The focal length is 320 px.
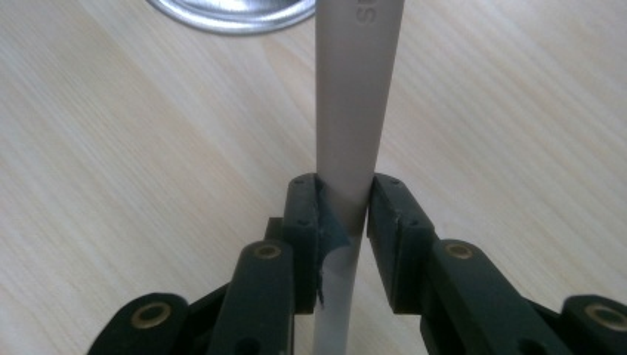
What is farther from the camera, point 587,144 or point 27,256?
point 587,144

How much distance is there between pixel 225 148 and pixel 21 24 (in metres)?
0.137

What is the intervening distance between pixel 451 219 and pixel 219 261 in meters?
0.126

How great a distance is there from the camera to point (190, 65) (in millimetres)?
183

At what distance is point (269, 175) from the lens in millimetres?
174

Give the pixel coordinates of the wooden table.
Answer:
(111,148)

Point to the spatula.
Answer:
(355, 111)

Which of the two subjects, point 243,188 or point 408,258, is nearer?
point 408,258

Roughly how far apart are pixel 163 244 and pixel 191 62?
102 millimetres

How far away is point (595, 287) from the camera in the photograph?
0.172 meters

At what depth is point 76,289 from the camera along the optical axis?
0.159m

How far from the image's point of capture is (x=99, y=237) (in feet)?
0.538

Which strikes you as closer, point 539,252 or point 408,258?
point 408,258

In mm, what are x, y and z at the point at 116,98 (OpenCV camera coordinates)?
(-109, -44, 177)

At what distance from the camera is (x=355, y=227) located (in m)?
0.097

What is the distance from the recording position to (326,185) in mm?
91

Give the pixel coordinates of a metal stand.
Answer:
[232, 14]

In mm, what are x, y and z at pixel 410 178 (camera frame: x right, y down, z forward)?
(54, 1, 178)

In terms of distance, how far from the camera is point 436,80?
0.620 feet

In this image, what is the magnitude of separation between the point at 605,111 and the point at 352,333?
19.6cm
